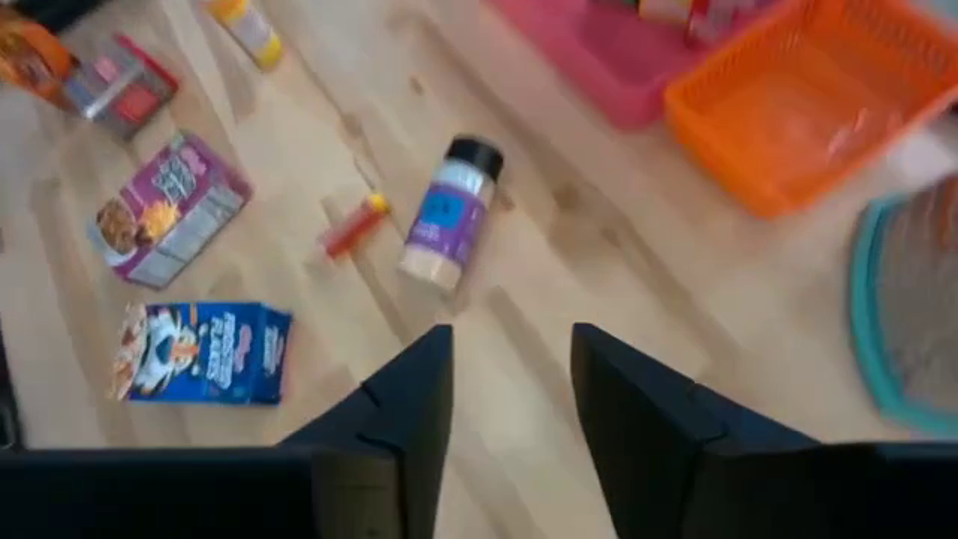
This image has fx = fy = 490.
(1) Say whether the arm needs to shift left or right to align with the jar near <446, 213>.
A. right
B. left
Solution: B.
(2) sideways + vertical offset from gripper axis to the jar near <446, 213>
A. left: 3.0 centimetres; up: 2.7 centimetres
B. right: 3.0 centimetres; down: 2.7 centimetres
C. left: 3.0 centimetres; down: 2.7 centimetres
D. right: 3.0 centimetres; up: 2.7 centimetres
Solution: C.
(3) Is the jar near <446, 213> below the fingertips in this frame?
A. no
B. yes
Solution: A.
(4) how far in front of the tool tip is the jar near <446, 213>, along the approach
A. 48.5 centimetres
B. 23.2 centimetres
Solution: B.
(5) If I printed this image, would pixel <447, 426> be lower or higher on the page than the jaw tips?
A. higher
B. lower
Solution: B.
